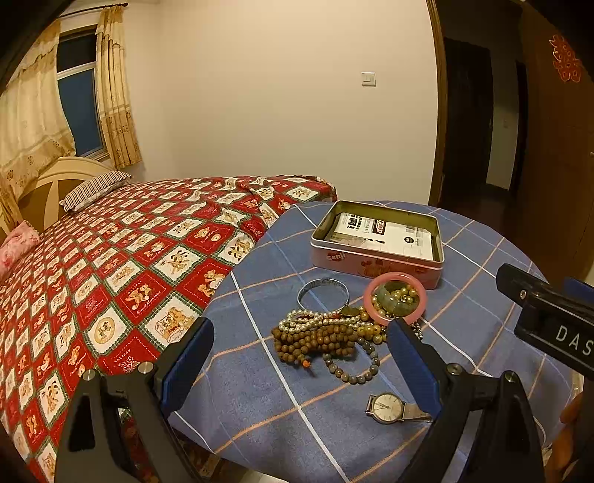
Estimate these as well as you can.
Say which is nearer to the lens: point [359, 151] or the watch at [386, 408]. watch at [386, 408]
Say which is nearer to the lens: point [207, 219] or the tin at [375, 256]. tin at [375, 256]
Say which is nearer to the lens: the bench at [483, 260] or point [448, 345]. point [448, 345]
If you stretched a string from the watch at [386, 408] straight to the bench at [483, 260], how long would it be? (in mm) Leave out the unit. 325
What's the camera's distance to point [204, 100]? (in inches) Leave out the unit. 61
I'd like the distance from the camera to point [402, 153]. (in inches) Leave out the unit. 49
